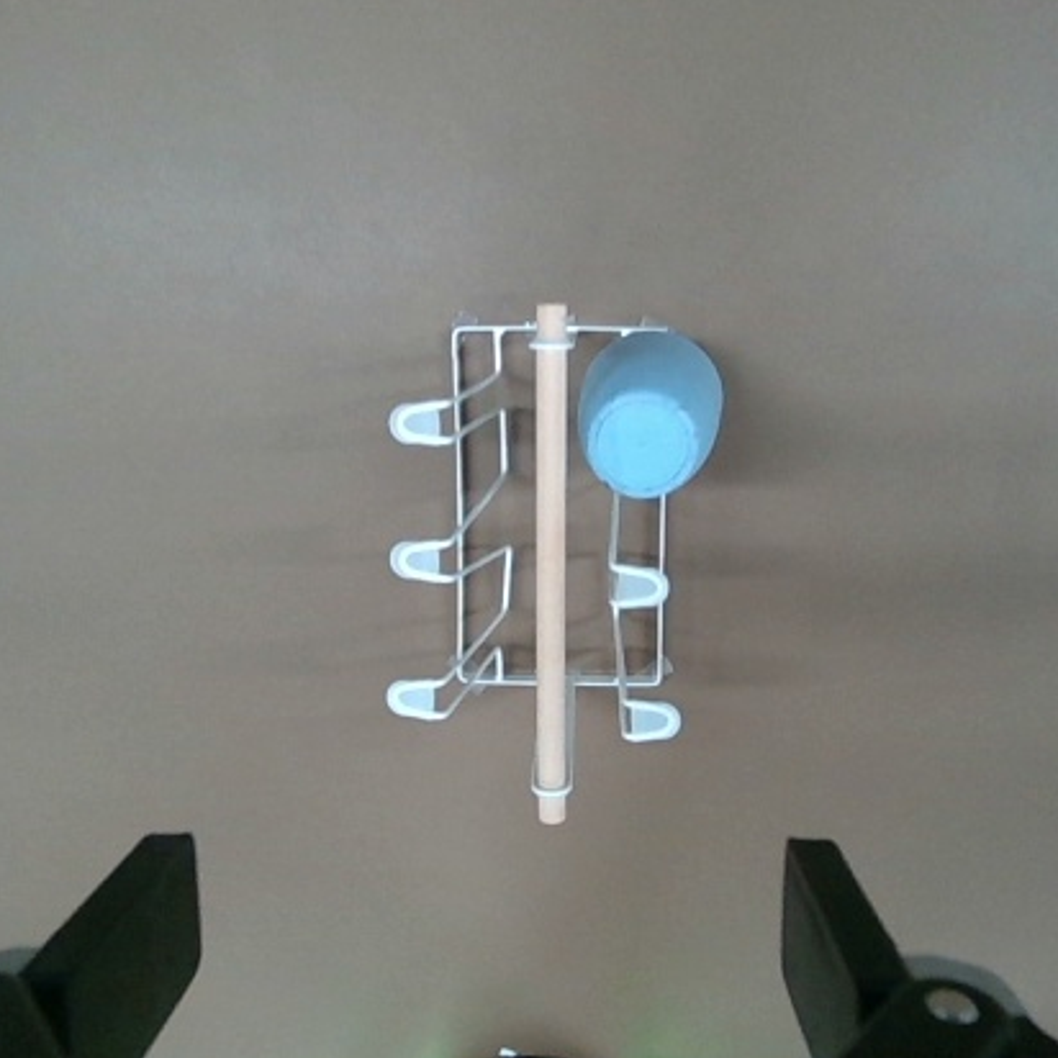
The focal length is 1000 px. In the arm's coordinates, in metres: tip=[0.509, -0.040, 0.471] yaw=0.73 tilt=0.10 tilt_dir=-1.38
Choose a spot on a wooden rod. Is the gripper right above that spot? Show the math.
Wooden rod: at (553, 748)
Spot straight below the gripper: (562, 545)
Offset right in the picture: about -0.006 m
Offset up in the picture: about -0.101 m
Picture right, in the arm's axes = (cos(yaw), sin(yaw)) = (cos(0.73), sin(0.73)) = (0.745, 0.667)
Picture up, in the arm's axes = (-sin(yaw), cos(yaw)) = (-0.667, 0.745)
Move = offset right * picture right + offset up * picture up = -0.006 * (0.745, 0.667) + (-0.101) * (-0.667, 0.745) = (0.063, -0.079) m
Goal = tip + move = (0.509, -0.040) + (0.063, -0.079) = (0.572, -0.119) m
Length of the move = sqrt(0.063^2 + (-0.079)^2) = 0.101 m
Lined up (within 0.02 m)? 0.101 >= 0.02, so no
